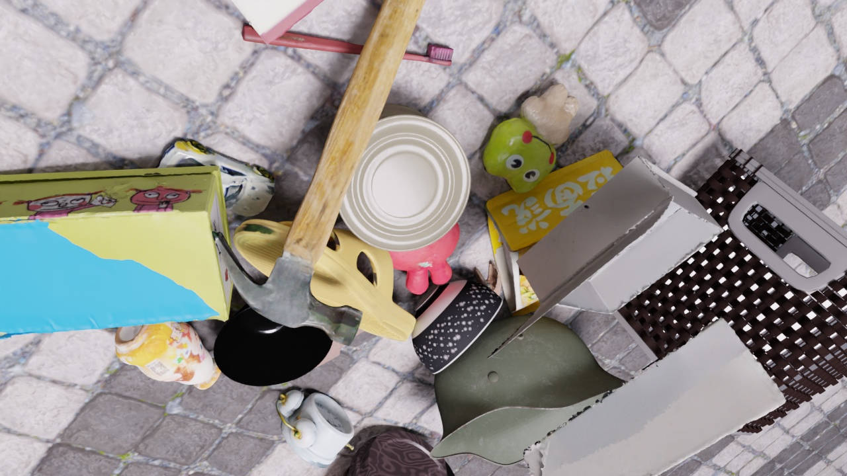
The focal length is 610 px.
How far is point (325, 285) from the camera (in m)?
0.576
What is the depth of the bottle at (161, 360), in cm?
62.0
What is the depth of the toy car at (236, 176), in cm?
55.0
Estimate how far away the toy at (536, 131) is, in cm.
64.0
